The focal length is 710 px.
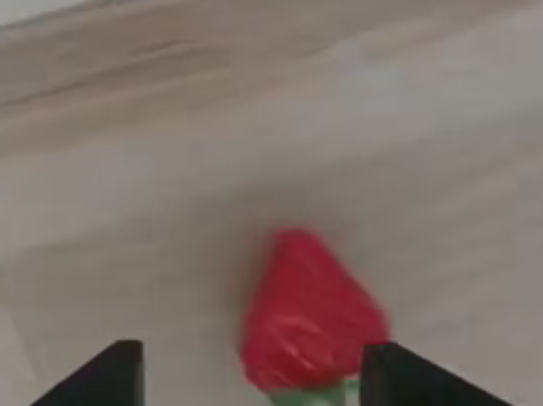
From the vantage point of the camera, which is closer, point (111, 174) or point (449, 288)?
point (111, 174)

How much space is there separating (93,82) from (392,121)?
6.7cm

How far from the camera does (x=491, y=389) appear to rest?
18.8cm

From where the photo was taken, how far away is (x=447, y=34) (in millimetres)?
164

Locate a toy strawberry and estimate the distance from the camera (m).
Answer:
[308,319], 0.153 m

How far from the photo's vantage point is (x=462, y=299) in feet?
0.59

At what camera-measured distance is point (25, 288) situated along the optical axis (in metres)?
0.16

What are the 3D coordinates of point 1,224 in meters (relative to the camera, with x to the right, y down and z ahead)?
(-0.061, 0.005, 0.154)

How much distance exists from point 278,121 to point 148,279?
0.153ft

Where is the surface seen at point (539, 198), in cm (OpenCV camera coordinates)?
(6.3, -0.1, 17.8)

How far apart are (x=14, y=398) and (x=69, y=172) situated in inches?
2.26

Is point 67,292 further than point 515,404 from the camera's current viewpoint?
No

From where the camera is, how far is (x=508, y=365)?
0.616 ft

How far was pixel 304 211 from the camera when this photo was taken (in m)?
0.17

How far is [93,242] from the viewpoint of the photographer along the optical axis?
0.16 m

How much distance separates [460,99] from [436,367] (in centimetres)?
8.8

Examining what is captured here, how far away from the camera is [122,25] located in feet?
0.49
